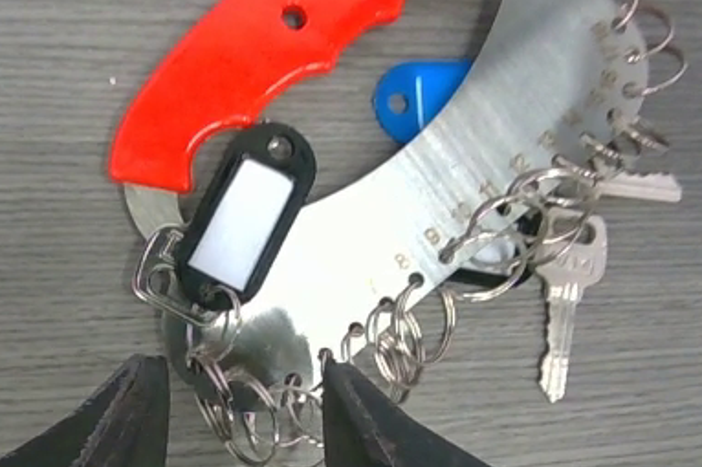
- If the blue tag at 415,88 were shoved straight toward the red handle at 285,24, which way would it slide in the camera's view, left or right?
Options: right | left
- left
- If the wrist camera were rolled a full turn about its viewing axis before the shot, which side of the blue tag at 415,88 would the red handle appear on, left or right?
Options: left | right
- left
